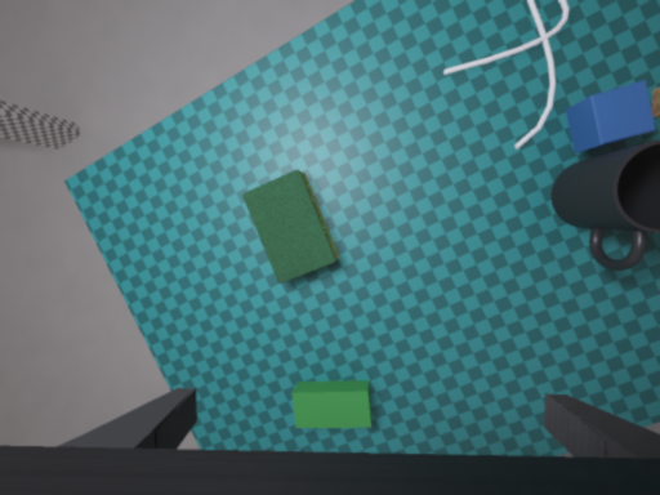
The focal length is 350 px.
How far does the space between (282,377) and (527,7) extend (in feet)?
1.626

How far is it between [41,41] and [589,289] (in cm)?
172.7

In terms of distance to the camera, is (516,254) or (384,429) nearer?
(516,254)

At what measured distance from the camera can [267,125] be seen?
1.348ft

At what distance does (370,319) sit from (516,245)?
0.182 meters

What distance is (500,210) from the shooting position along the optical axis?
38.2 centimetres

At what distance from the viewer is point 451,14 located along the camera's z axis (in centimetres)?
37.1

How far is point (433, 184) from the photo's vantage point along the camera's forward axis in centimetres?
38.9

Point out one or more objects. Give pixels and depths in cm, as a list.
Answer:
- block (333, 404): 40.2 cm
- mug (600, 206): 29.4 cm
- sponge (290, 226): 38.4 cm

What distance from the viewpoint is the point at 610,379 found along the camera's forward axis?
1.249 feet

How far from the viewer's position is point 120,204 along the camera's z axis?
0.448 metres

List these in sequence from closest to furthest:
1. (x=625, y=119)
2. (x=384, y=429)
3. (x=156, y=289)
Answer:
(x=625, y=119) → (x=384, y=429) → (x=156, y=289)

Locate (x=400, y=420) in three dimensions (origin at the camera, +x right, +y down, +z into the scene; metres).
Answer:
(0.085, 0.210, 0.420)

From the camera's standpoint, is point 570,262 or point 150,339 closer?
point 570,262

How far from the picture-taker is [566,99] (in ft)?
1.189

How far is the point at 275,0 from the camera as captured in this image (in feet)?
3.580

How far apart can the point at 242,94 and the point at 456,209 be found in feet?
0.927

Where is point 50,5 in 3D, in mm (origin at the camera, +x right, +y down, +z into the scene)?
(-968, -838, 1204)
